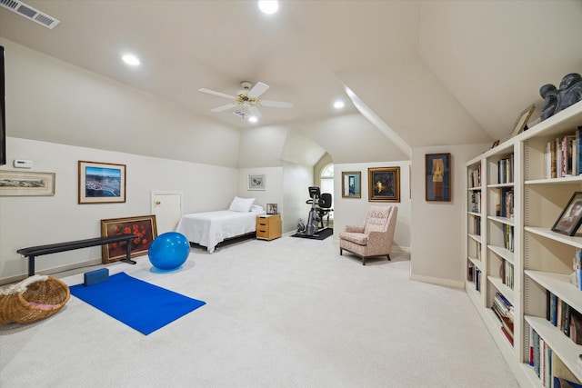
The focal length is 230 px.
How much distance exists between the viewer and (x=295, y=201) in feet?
24.0

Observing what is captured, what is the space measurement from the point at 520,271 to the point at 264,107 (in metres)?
4.35

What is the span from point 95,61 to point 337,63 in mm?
3161

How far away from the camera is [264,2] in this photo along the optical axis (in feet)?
6.25

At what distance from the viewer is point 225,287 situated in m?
3.12

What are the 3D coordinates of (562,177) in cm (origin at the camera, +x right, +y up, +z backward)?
(153, 9, -128)

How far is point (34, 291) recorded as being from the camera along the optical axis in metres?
2.51

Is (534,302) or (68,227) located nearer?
(534,302)

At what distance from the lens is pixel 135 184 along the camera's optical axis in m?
4.76

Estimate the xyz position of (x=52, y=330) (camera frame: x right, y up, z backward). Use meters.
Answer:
(-2.23, -1.27, -2.12)

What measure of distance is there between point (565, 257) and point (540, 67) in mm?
1328

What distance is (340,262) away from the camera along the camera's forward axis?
14.1 feet

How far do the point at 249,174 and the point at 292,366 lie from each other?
19.3 feet

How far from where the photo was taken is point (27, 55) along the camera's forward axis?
2785 millimetres

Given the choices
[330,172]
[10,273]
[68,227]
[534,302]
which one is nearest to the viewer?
[534,302]

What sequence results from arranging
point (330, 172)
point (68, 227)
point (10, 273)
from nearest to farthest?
point (10, 273), point (68, 227), point (330, 172)

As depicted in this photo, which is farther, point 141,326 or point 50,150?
point 50,150

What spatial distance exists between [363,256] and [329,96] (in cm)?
291

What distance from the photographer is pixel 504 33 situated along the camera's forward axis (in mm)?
1571

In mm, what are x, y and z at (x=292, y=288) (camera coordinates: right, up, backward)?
(19, -1293, -3104)

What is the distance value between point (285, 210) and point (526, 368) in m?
5.59

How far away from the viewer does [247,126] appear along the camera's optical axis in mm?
6047

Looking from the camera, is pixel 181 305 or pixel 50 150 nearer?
pixel 181 305
